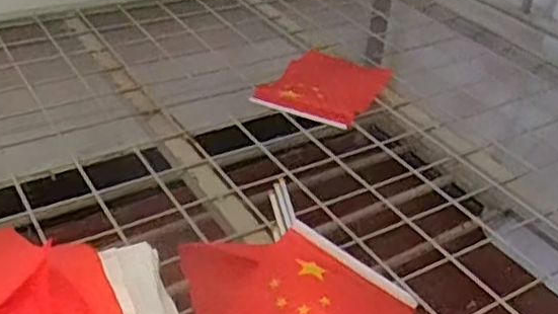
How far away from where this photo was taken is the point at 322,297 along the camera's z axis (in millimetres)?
558

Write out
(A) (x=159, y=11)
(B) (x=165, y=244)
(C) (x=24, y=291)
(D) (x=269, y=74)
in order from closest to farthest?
(C) (x=24, y=291) < (B) (x=165, y=244) < (D) (x=269, y=74) < (A) (x=159, y=11)

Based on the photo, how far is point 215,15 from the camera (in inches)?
43.14

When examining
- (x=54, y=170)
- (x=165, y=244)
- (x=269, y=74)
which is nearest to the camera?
(x=165, y=244)

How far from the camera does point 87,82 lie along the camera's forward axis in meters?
0.89

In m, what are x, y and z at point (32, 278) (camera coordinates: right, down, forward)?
(-0.167, 0.082, 0.454)

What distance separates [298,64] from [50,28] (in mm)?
385

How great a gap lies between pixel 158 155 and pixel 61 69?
247 mm

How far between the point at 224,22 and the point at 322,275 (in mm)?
602

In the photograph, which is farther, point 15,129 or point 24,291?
point 15,129

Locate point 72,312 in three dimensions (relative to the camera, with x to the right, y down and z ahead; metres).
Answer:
(-0.143, 0.108, 0.462)

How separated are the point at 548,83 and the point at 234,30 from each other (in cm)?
50.9

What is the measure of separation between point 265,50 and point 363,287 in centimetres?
50.7

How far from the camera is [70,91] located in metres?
0.86

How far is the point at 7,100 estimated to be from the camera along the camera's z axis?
833 millimetres

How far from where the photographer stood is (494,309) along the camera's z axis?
591 millimetres

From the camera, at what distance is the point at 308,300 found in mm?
555

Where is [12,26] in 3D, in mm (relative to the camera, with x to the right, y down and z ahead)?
(-405, -198, 1022)

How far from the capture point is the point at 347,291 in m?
0.57

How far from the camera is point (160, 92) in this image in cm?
87.6

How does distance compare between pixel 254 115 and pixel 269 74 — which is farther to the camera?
pixel 269 74

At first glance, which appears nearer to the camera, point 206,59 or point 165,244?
point 165,244

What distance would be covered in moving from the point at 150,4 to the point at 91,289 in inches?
29.14
